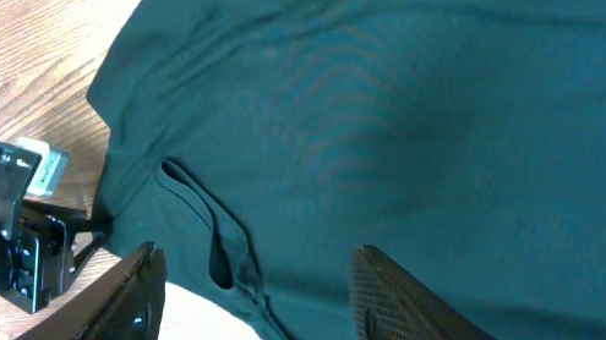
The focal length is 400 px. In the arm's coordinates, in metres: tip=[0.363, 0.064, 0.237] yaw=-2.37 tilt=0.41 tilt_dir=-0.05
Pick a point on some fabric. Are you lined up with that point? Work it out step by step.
Fabric: pixel (372, 88)
Going straight down, the gripper lands at: (341, 124)
Error right in the picture ~ 0.024 m
Error up in the picture ~ 0.030 m
Picture right, in the arm's axes = (cos(yaw), sin(yaw)) = (cos(-2.37), sin(-2.37)) = (-0.717, -0.697)
Picture up, in the arm's axes = (-sin(yaw), cos(yaw)) = (0.697, -0.717)
Move = error right * picture right + error up * picture up = 0.024 * (-0.717, -0.697) + 0.030 * (0.697, -0.717) = (0.004, -0.038) m
New position = tip + move = (0.363, 0.064) + (0.004, -0.038) = (0.367, 0.026) m
Length of the move = sqrt(0.004**2 + (-0.038)**2) = 0.038 m
Lined up (within 0.02 m)? 0.038 >= 0.02, so no
